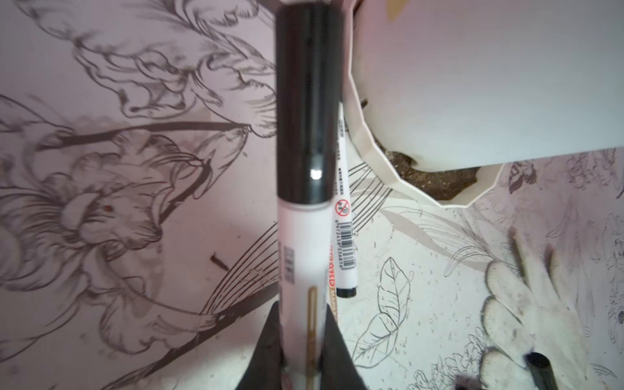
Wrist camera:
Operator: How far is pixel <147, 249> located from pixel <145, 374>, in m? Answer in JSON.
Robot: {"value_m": 0.048}
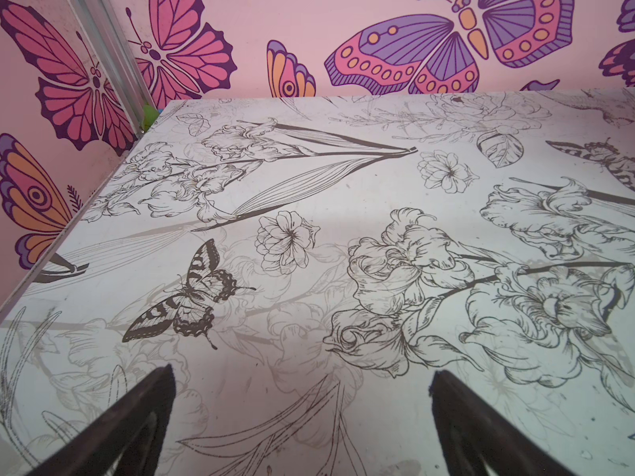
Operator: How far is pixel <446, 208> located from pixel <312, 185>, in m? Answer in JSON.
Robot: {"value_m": 0.125}
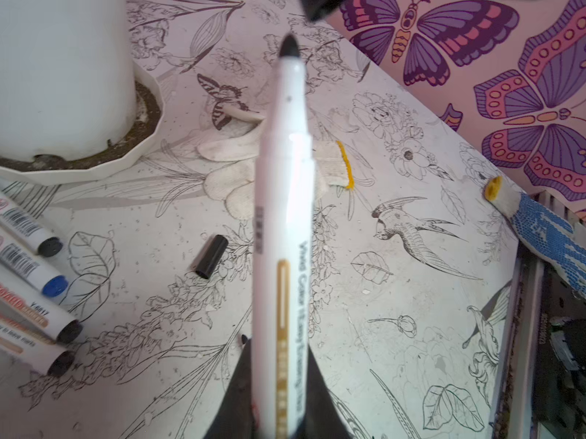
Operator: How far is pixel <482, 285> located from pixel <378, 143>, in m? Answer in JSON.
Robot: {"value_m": 0.217}
